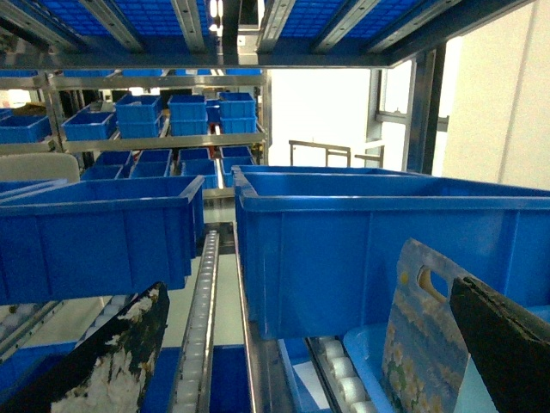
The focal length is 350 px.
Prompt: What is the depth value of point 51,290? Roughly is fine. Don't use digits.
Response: Fifty-seven centimetres

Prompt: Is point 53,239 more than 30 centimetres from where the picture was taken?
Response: Yes

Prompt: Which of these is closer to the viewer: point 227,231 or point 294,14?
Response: Point 294,14

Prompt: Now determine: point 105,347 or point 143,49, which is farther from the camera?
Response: Point 143,49

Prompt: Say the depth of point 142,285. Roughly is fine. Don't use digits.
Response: Sixty centimetres

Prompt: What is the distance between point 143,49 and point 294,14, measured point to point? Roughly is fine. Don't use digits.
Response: Thirty-seven centimetres

